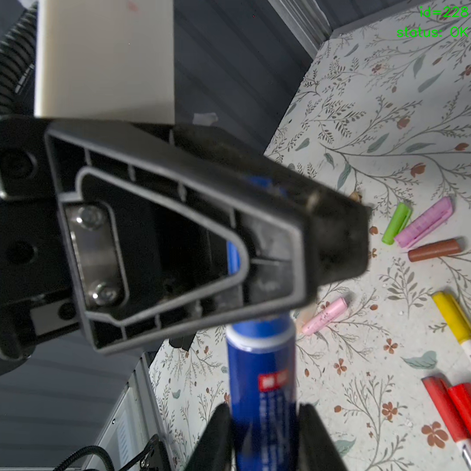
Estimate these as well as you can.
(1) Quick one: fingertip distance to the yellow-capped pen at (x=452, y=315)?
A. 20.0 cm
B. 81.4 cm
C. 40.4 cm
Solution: A
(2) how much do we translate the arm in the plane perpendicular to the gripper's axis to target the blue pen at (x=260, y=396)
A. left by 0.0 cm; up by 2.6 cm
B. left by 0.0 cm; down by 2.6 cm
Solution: A
